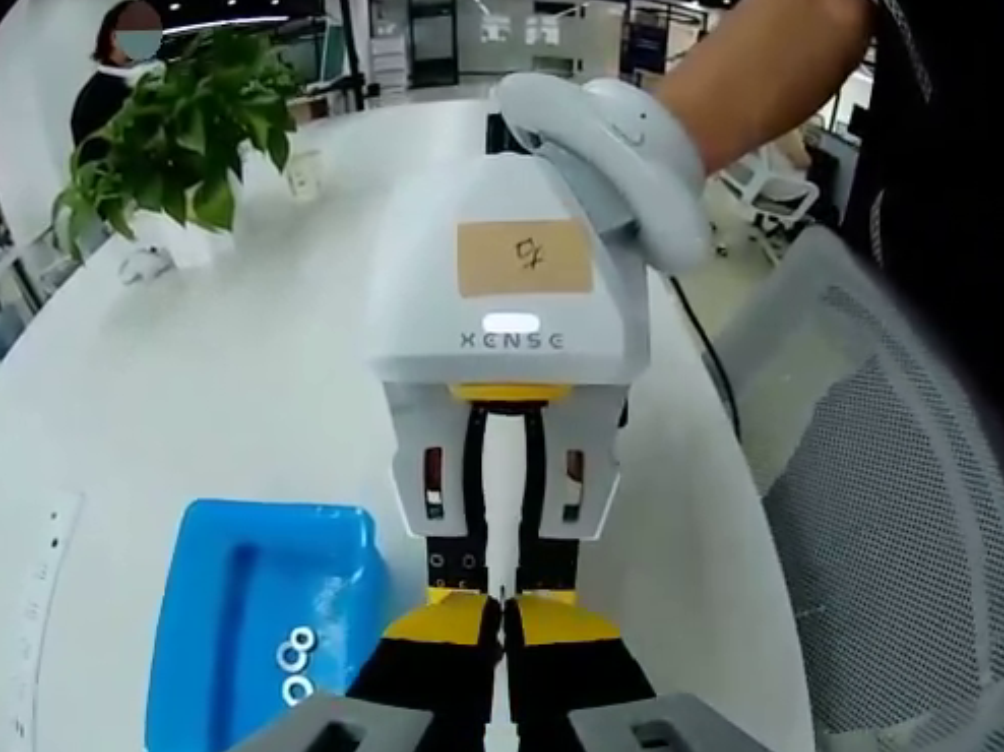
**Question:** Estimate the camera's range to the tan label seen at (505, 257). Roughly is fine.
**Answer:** I'd say 8 cm.

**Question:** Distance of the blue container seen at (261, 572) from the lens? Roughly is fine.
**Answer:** The blue container seen at (261, 572) sits about 23 cm away.

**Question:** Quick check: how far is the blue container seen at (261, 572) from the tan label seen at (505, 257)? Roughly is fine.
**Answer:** About 25 cm.

